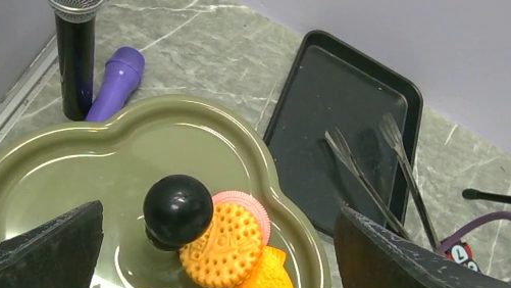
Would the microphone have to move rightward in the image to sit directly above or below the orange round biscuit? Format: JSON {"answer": "yes"}
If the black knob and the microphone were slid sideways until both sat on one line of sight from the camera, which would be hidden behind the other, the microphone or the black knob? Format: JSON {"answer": "the microphone"}
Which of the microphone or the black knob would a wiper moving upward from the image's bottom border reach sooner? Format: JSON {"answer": "the black knob"}
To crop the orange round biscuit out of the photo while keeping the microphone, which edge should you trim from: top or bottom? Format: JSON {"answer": "bottom"}
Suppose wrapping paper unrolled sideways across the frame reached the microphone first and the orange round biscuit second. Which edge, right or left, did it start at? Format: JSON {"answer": "left"}
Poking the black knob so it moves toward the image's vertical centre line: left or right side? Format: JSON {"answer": "left"}
